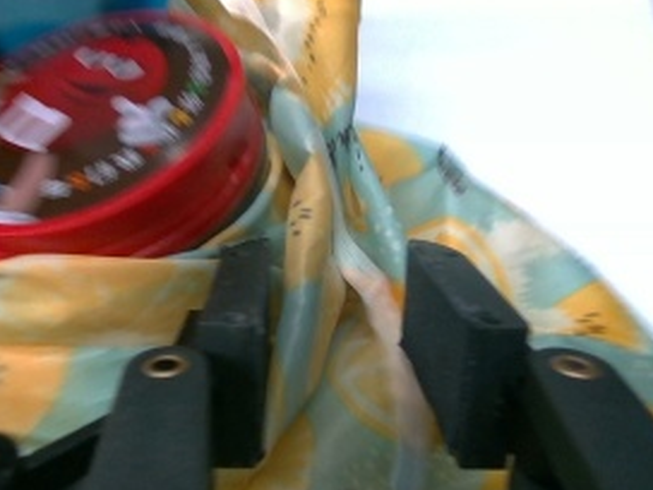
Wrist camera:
<question>camera to the tin at (87, 130) distance pls
[cm] Write numbers in words.</question>
<answer>nine centimetres</answer>
<question>camera to the surface at (250, 459) distance pls
[cm] Write numbers in words.</question>
<answer>seven centimetres</answer>
<question>camera to the surface at (354, 409) distance pls
[cm] Write numbers in words.</question>
<answer>ten centimetres</answer>
<question>camera to the surface at (457, 128) distance pls
[cm] Write numbers in words.</question>
<answer>nineteen centimetres</answer>
<question>camera to the surface at (126, 118) distance pls
[cm] Write numbers in words.</question>
<answer>nine centimetres</answer>
<question>camera to the surface at (20, 354) distance pls
[cm] Write numbers in words.</question>
<answer>seven centimetres</answer>
<question>Where along the depth axis is the surface at (195, 222), counting from the camera, in cm? Write numbers in words.</question>
<answer>eight centimetres</answer>
<question>the depth at the surface at (478, 392), in cm? Write numbers in words.</question>
<answer>seven centimetres</answer>
